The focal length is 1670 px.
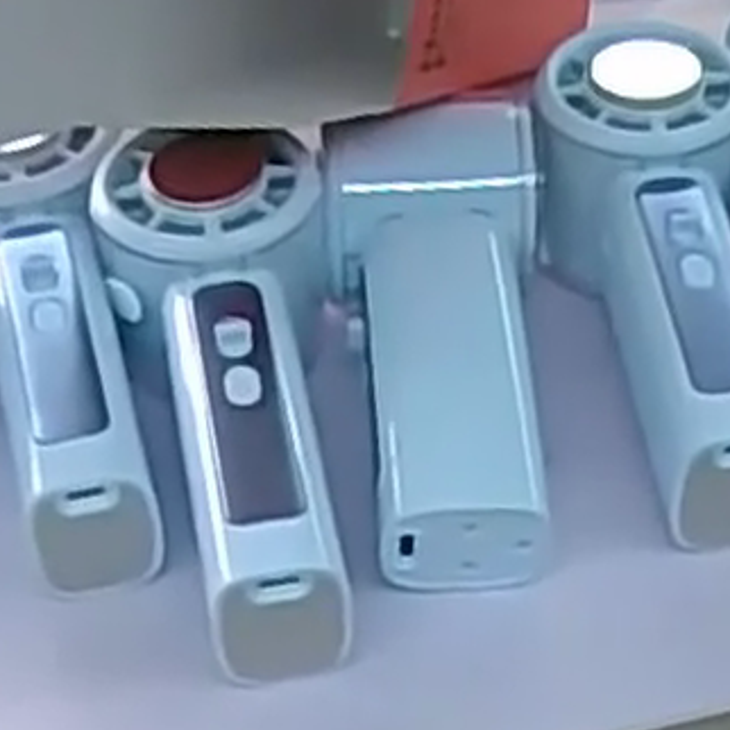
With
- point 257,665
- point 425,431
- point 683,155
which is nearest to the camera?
point 257,665

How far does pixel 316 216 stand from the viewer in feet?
1.449

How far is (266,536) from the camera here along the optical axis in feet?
1.187

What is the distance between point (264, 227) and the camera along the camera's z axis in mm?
424

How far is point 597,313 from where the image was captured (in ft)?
1.497

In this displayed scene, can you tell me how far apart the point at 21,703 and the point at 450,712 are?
99mm

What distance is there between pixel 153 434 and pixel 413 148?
0.351ft

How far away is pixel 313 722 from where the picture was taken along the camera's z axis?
0.373m

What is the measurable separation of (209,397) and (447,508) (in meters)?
0.062

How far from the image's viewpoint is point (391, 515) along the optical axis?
0.385 meters

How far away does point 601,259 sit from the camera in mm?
456

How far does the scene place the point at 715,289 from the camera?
41.3cm

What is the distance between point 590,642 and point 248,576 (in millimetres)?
91

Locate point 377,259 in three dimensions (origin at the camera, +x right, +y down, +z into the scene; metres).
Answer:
(0.003, -0.028, 0.445)

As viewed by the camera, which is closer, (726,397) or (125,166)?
(726,397)

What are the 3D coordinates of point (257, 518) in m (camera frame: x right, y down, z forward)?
(-0.024, 0.034, 0.367)

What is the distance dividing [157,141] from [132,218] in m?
0.031

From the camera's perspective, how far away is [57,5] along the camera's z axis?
39.6 centimetres

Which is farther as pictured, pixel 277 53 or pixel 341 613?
pixel 277 53

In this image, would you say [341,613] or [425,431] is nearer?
[341,613]

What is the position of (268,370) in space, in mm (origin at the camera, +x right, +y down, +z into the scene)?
(-23, 1, 396)

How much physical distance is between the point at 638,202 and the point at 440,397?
8.0 centimetres

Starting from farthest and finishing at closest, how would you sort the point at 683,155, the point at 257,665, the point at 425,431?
the point at 683,155 → the point at 425,431 → the point at 257,665
